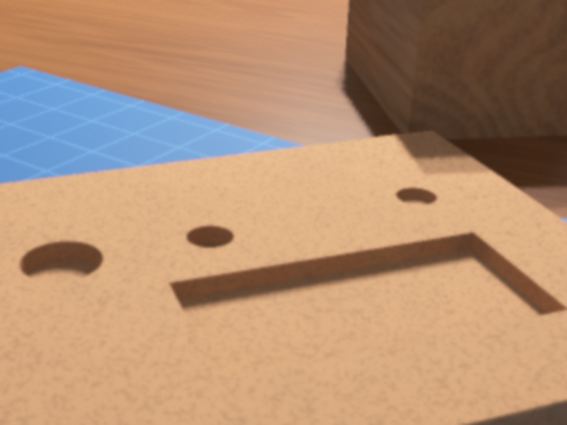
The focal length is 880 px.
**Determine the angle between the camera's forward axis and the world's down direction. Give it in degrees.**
63

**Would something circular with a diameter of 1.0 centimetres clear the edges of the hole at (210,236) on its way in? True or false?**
true

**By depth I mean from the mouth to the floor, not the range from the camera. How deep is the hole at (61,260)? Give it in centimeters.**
0.7

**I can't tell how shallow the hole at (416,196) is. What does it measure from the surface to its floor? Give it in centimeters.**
0.4

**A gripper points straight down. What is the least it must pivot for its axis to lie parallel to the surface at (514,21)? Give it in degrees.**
0

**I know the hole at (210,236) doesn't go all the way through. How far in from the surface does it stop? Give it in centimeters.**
0.7

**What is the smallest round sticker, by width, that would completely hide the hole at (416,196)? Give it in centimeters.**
1.5

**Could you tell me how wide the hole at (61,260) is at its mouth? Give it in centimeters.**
2.6

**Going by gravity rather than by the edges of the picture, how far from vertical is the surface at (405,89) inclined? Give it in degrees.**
1

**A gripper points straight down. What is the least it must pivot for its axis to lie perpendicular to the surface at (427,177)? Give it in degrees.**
0

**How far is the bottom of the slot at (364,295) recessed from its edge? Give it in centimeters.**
0.6

